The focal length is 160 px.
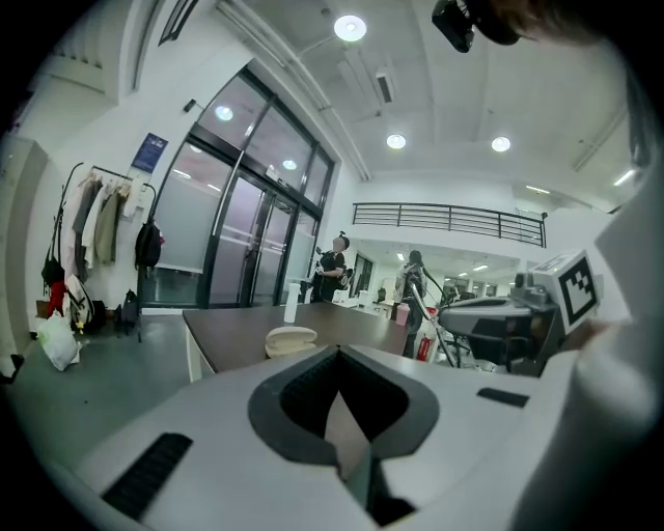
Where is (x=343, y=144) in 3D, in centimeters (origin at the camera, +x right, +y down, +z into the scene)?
(24.3, -343.4, 371.2)

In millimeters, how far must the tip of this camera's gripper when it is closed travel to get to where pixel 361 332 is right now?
791

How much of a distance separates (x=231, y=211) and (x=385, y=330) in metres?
2.75

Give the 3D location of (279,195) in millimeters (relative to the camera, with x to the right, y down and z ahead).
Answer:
(-1134, -1483, 2949)

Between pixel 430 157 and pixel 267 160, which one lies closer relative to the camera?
pixel 267 160

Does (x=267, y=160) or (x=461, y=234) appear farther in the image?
(x=461, y=234)

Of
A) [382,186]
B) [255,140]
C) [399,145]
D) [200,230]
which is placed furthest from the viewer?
[382,186]

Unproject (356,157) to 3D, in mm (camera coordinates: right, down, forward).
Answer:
(631, -3306, 4094)

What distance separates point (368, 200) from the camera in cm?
474.9

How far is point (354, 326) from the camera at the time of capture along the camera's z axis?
920 mm

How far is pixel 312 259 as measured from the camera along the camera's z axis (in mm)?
4044

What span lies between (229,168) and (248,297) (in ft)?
7.55

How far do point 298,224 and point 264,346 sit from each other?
338.4 centimetres

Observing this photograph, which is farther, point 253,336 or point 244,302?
point 244,302

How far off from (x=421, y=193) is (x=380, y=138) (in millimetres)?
2023

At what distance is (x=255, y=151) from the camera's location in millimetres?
2289

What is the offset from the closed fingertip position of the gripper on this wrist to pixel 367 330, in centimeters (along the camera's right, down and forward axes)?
(18.4, 31.5, 77.0)

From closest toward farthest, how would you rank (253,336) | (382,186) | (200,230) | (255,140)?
(253,336) → (200,230) → (255,140) → (382,186)

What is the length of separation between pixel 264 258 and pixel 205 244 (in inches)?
44.51

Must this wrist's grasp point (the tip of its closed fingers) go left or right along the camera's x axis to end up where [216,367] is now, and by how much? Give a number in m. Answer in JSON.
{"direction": "left", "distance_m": 0.297}

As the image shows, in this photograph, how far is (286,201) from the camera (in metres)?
3.13

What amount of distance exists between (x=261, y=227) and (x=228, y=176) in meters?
1.07

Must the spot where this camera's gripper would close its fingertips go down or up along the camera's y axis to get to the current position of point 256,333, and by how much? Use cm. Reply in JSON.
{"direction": "down", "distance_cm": 19.9}

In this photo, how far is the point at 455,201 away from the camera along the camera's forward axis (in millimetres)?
3611

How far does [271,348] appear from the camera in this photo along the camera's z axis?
1.396 ft

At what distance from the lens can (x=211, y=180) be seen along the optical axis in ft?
6.01

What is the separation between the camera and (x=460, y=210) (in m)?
3.55
